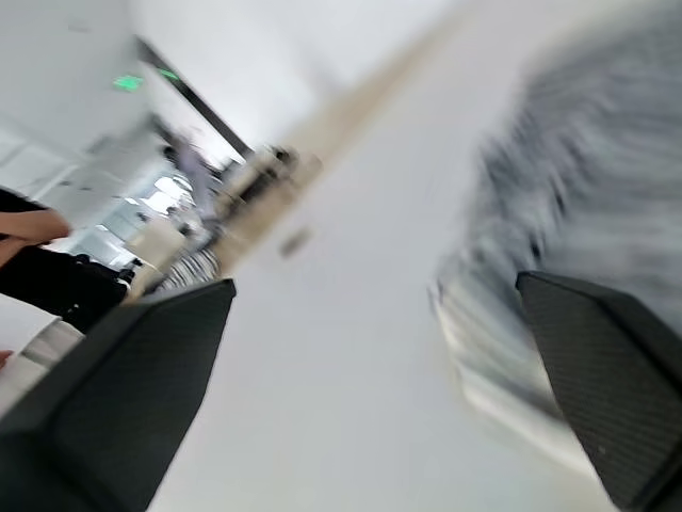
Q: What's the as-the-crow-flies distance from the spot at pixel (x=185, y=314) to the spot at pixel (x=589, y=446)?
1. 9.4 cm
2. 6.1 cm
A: 1
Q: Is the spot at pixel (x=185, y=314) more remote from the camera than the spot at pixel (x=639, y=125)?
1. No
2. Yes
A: 1
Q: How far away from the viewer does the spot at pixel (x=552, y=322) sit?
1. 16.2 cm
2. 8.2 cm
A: 2
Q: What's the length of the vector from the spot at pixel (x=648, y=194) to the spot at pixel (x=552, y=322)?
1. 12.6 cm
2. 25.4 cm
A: 1
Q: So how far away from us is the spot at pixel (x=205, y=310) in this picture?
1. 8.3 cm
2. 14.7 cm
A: 1
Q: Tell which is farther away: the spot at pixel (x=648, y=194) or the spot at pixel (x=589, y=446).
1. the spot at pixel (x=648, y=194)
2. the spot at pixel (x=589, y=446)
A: 1
